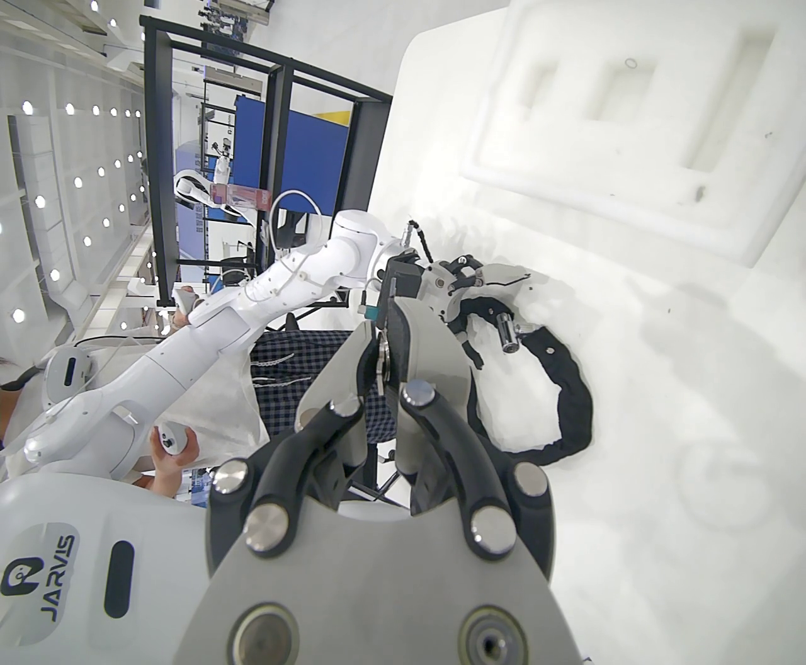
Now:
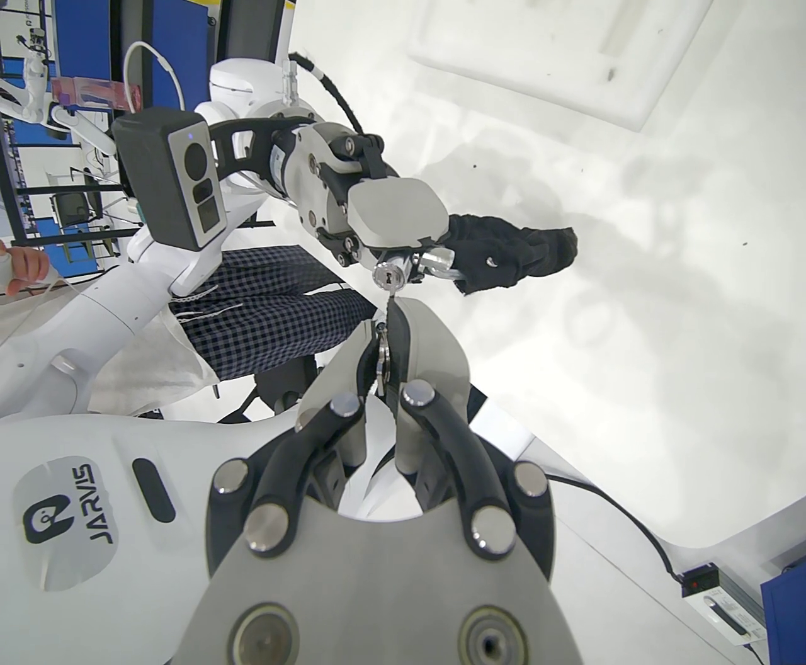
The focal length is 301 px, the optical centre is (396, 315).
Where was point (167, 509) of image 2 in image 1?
[122, 603]
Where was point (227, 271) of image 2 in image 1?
[306, 346]
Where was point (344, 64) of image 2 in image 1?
[418, 181]
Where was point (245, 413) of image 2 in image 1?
hidden
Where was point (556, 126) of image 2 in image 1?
[632, 251]
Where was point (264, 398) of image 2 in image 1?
hidden
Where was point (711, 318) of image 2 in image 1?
out of view
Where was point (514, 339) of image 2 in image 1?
[571, 512]
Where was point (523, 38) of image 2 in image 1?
[583, 154]
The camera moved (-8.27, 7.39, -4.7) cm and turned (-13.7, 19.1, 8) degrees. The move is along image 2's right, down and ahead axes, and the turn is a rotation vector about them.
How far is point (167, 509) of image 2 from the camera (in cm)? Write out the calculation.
In image 1: (122, 603)
Lens distortion: too large to triangulate
Depth ≈ 24.8 cm
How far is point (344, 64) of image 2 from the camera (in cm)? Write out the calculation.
In image 1: (418, 181)
Lens distortion: too large to triangulate
Depth ≈ 49.5 cm
